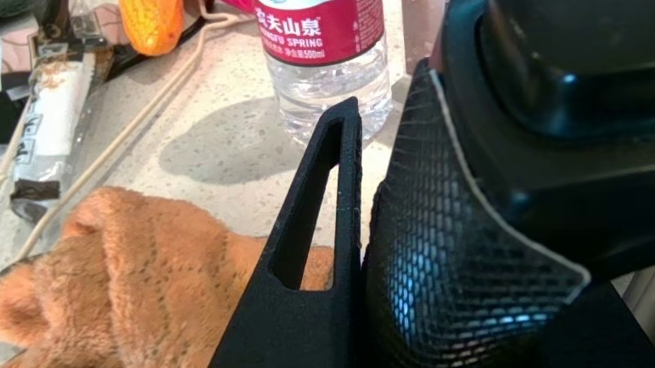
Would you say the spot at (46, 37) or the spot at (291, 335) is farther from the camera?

the spot at (46, 37)

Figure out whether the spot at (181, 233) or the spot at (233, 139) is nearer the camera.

the spot at (181, 233)

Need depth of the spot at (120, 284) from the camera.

7.7 inches

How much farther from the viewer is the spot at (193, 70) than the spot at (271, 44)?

4.4 inches

